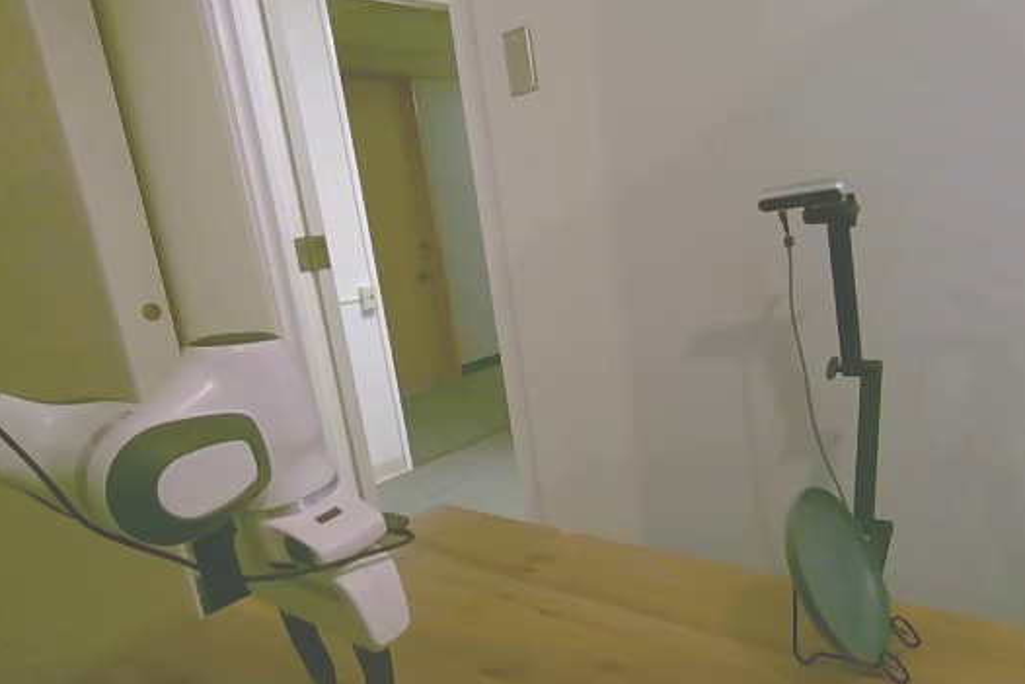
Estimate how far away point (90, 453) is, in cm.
53.1
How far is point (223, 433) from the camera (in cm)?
53.8
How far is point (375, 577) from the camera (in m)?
0.601
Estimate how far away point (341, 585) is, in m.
0.588
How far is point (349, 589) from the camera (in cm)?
58.7
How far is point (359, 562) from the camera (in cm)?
60.1
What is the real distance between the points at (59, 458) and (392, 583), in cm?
25.7
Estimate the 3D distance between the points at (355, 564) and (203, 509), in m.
0.122
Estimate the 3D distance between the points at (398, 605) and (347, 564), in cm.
5.4
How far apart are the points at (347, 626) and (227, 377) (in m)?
0.220
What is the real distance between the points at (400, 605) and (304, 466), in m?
0.134
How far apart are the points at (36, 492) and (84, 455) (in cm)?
6.9
